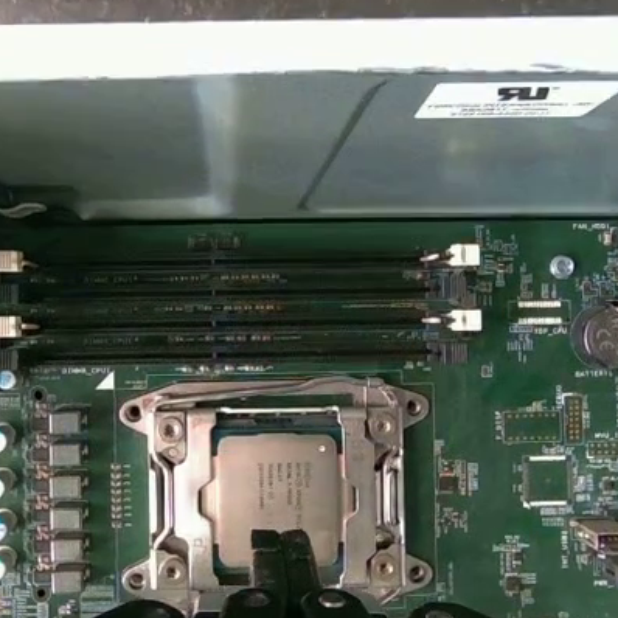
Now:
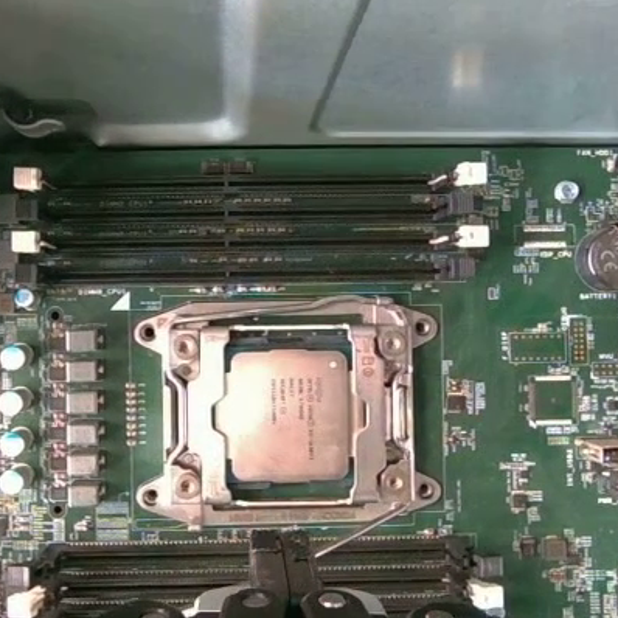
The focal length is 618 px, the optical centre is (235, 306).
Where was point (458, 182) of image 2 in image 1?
[451, 262]
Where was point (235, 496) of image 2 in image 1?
[222, 581]
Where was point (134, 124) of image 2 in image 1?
[118, 200]
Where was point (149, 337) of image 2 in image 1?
[135, 418]
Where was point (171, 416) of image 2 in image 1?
[157, 500]
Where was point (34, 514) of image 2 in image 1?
[18, 598]
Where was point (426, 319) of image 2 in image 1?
[417, 398]
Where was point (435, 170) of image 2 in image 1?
[427, 246]
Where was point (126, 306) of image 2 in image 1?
[111, 385]
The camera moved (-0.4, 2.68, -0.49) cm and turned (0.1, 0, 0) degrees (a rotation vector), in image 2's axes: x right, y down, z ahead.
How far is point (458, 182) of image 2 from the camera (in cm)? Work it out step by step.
Same point in image 1: (451, 262)
Lens distortion: small
Without the rotation = (451, 262) rotated by (-0.1, 0, 0) degrees = (451, 263)
Disparity in y = 263 - 182 = 81 px
Pixels from centre = 263 - 306 = -43 px
Depth = (focal length * move down - pixels from centre * move ahead) / disparity = (618 * 2.68 - (-43) * (-0.49)) / 81 = (1656.24 - 21.07) / 81 = 1635.17 / 81 = 20.2 cm
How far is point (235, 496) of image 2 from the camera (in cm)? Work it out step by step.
Same point in image 1: (222, 581)
Lens distortion: small
Without the rotation = (222, 581) rotated by (-0.1, 0, 0) degrees = (222, 582)
Disparity in y = 582 - 496 = 86 px
Pixels from centre = 582 - 306 = 276 px
Depth = (focal length * move down - pixels from centre * move ahead) / disparity = (618 * 2.68 - 276 * (-0.49)) / 86 = (1656.24 - (-135.24)) / 86 = 1791.48 / 86 = 20.8 cm
